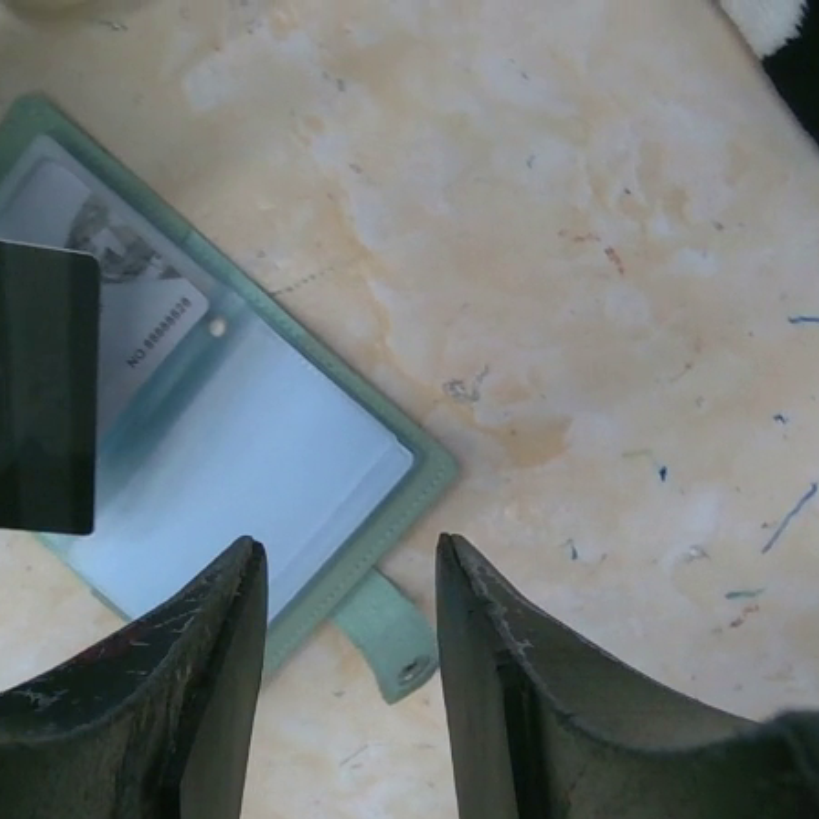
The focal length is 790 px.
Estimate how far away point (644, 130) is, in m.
0.210
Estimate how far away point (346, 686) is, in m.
0.246
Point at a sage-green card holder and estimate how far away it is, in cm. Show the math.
Pixel: (255, 446)
Edge pixels: (69, 564), (288, 316)
Apparent size = √((288 - 69)² + (564 - 316)²) = 331 px
Actual size ≈ 10.1 cm
Depth = focal length · actual size / apparent size = 790 · 10.1 / 331 = 24.1 cm
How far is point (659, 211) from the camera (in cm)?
21.4
